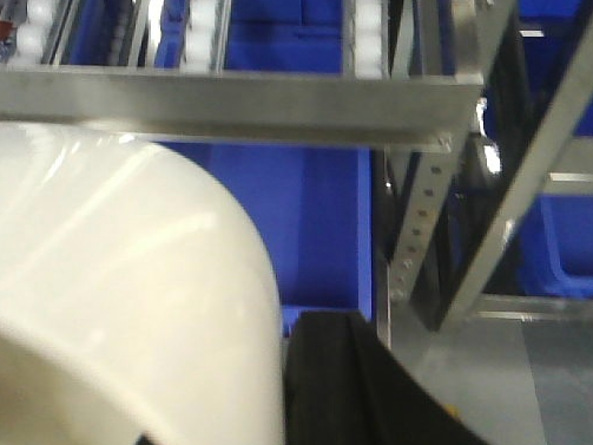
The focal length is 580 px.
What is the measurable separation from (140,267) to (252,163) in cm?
85.3

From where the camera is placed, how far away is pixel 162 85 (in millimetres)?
461

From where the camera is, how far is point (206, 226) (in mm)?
98

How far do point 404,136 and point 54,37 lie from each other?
326 millimetres

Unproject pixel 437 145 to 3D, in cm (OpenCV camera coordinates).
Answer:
(12.9, -7.0, 53.7)

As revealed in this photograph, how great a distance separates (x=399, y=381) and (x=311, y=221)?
2.674 feet

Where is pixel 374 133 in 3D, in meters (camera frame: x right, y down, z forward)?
(0.068, -0.078, 0.514)

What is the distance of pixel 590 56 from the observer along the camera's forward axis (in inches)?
20.25

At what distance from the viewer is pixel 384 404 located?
8.1 centimetres

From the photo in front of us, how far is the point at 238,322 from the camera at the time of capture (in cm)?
8.8

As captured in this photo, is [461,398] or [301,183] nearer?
[301,183]

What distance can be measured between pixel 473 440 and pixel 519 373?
4.094 feet

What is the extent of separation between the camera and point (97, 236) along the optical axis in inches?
3.22

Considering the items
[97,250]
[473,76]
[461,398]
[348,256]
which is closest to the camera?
[97,250]

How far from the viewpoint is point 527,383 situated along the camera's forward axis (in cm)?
121.6

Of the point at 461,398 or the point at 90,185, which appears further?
the point at 461,398

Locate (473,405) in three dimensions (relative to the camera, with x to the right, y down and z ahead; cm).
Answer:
(35.3, 36.5, 121.1)

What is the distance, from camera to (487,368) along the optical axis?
1229mm

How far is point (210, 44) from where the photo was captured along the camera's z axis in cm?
50.2

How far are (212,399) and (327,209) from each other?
0.842 metres

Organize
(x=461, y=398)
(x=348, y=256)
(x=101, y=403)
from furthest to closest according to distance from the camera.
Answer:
(x=461, y=398) > (x=348, y=256) > (x=101, y=403)

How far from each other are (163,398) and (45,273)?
0.021 metres

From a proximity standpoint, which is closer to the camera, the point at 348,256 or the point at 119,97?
the point at 119,97
